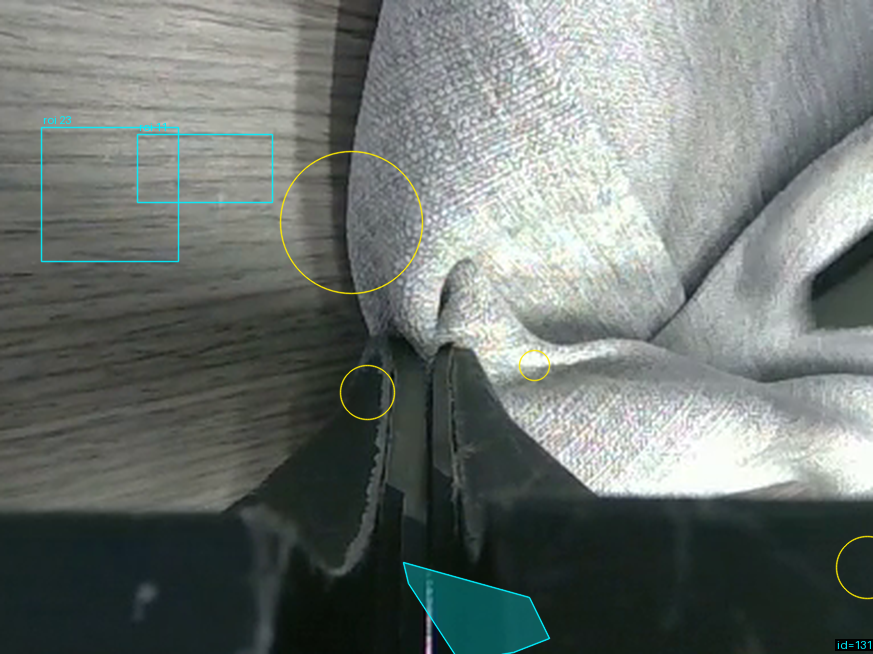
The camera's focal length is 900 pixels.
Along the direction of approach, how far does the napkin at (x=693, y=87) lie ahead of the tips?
Approximately 6.3cm.
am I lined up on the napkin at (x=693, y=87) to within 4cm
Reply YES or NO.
NO.
